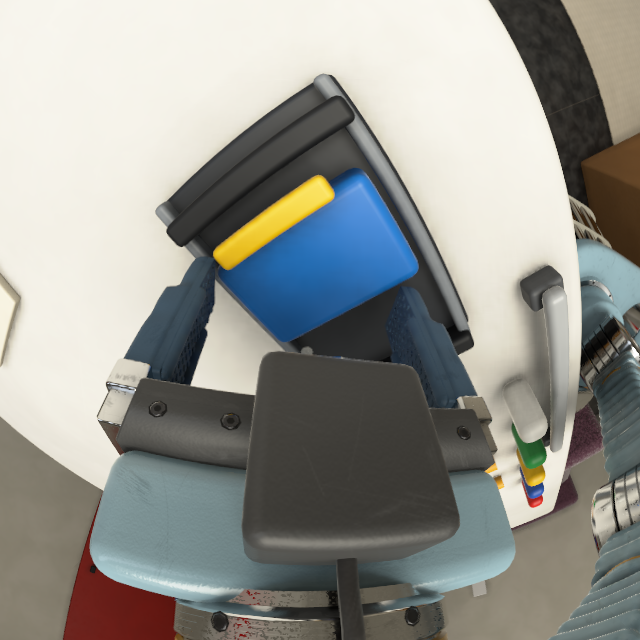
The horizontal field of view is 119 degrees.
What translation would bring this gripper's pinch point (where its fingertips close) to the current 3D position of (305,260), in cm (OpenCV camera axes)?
(0.0, -1.4, -1.4)

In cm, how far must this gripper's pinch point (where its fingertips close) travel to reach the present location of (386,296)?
5.7

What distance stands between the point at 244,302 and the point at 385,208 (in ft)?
0.280

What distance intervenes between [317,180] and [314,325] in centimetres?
8.0

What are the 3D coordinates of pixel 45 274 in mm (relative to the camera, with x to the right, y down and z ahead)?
(-232, -38, 185)

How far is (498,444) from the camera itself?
323 mm

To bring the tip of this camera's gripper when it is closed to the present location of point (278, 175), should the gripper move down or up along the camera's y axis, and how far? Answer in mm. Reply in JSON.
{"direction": "up", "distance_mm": 60}

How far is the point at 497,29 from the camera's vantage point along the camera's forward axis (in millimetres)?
92

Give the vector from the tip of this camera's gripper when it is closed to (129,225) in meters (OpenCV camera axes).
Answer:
(-0.116, -0.047, 0.008)

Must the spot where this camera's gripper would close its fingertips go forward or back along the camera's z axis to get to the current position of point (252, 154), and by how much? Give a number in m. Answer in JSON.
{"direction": "back", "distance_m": 0.035}

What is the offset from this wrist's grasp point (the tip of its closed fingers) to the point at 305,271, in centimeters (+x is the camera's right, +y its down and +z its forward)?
(0.0, -1.0, -1.1)

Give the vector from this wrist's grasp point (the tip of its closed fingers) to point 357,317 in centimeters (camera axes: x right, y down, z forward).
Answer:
(3.1, 1.2, 4.0)

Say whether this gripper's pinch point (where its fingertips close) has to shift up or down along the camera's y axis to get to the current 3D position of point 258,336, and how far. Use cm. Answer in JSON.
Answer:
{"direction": "down", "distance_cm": 2.5}

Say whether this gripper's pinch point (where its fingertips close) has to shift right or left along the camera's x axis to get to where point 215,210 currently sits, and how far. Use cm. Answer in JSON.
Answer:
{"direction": "left", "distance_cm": 4.4}

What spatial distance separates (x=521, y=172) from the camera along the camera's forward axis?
141 mm

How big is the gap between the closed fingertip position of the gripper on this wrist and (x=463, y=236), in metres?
0.102

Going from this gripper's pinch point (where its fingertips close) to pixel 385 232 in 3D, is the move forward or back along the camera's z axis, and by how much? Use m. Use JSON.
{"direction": "back", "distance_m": 0.024}

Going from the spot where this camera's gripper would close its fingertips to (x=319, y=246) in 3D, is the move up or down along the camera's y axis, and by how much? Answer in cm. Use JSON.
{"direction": "up", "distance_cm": 2.0}

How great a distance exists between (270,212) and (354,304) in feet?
0.216

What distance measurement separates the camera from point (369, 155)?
12.8 cm
